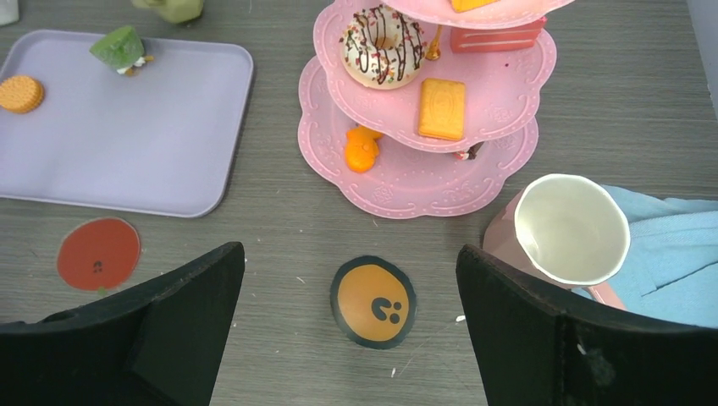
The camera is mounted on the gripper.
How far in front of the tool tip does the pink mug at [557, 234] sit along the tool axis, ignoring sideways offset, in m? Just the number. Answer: 0.112
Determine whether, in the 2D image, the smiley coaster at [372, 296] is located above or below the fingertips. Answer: below
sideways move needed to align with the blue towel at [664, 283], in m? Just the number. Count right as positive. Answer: +0.278
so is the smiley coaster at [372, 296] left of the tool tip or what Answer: no
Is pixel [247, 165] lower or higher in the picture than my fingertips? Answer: higher
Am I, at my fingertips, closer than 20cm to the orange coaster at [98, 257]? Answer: no
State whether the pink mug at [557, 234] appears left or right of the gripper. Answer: right
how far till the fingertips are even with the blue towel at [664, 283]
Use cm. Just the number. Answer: 7.1
